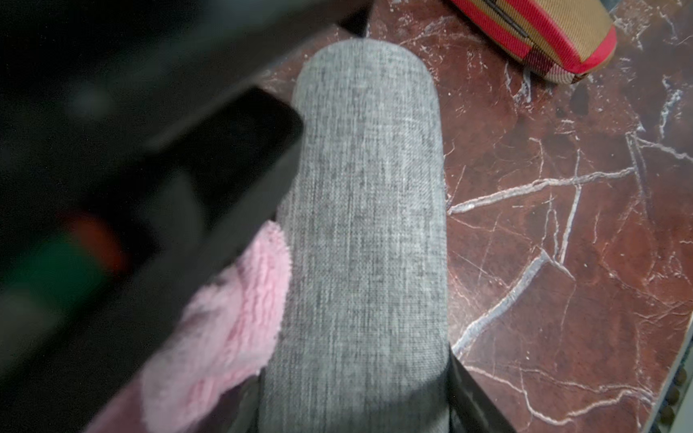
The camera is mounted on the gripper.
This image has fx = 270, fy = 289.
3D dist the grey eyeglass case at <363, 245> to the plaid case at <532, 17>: 16.3 cm
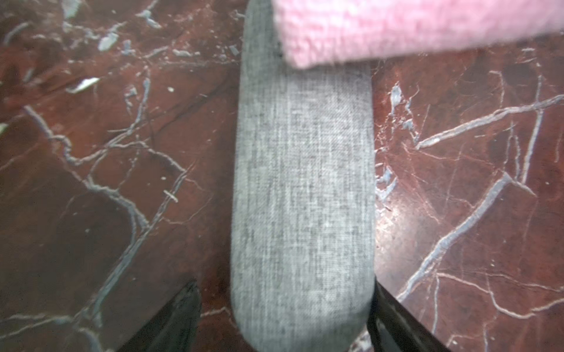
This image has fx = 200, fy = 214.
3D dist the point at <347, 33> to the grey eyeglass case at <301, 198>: 5.1 cm
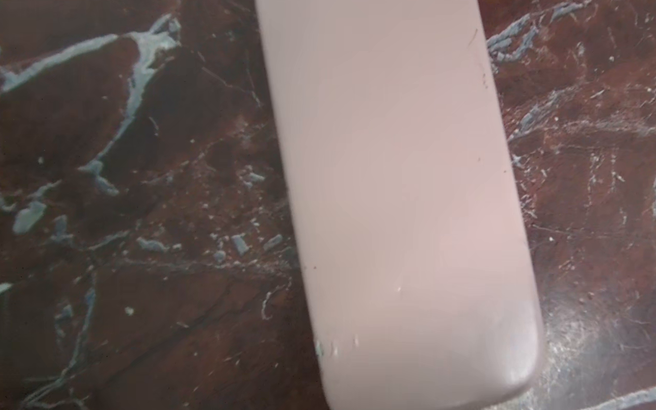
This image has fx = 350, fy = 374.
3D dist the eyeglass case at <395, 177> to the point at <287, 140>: 3.3 cm
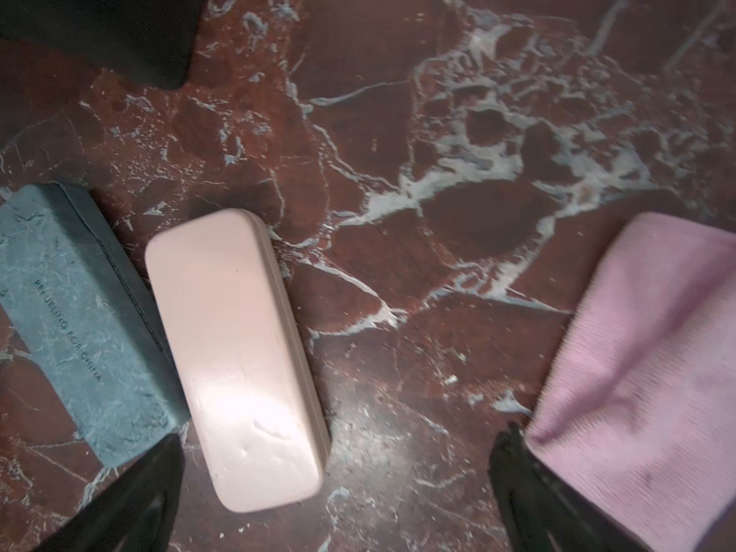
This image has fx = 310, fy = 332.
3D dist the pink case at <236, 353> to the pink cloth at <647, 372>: 21.5 cm
